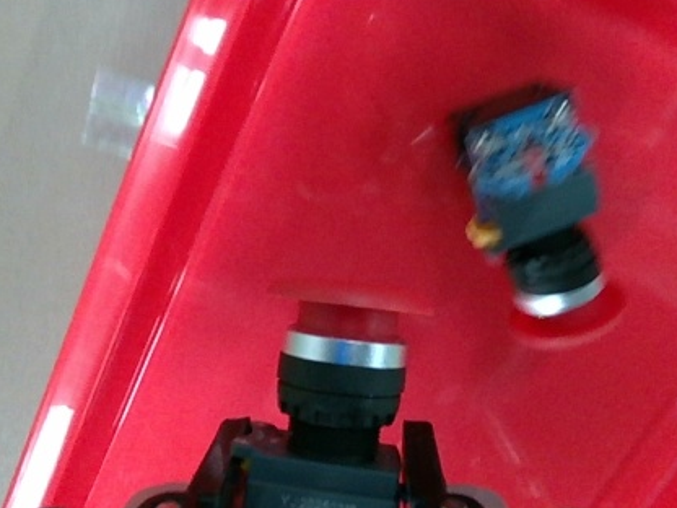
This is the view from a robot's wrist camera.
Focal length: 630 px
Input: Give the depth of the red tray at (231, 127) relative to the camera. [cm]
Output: 19.2cm.
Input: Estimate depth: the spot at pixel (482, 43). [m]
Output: 0.190m.
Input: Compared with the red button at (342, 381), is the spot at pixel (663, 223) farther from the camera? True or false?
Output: True.
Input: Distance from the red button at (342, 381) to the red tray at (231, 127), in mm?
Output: 92mm.
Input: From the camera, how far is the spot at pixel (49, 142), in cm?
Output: 19.6cm.
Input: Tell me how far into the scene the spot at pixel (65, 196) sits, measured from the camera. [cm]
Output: 20.3cm.
